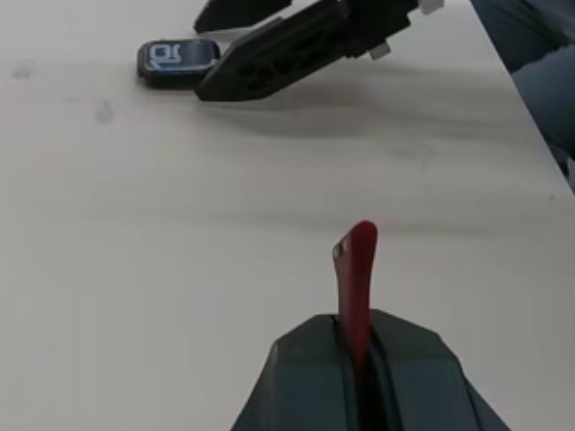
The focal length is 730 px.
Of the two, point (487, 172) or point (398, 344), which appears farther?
point (487, 172)

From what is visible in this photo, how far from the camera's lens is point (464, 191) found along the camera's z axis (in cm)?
29.2

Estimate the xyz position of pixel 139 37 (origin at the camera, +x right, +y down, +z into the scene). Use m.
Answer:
(-0.073, -0.087, 0.370)

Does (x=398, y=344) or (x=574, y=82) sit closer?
(x=398, y=344)

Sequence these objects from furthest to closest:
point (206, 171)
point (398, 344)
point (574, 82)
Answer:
1. point (574, 82)
2. point (206, 171)
3. point (398, 344)

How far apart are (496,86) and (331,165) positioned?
0.401ft

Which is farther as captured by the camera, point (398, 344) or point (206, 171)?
point (206, 171)

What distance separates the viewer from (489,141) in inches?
12.76

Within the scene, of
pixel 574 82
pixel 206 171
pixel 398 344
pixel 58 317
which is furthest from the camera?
pixel 574 82

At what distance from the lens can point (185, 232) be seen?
25.5 cm

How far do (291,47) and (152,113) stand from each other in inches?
2.57

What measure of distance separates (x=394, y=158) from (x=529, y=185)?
2.23 inches

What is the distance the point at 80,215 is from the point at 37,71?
111 mm

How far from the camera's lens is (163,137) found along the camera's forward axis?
0.985ft

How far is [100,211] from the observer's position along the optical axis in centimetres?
25.9

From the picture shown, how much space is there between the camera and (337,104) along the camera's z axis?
33.4 cm

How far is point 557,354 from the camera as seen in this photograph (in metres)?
0.23

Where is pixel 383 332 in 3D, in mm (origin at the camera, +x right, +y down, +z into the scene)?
(11, 13, 83)

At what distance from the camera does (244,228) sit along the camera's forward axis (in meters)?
0.26

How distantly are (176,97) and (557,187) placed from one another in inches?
6.59

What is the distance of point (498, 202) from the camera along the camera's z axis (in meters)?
0.29

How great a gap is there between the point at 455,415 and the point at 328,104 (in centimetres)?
27.2

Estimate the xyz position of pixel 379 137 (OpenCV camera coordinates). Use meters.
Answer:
(0.040, -0.033, 0.315)
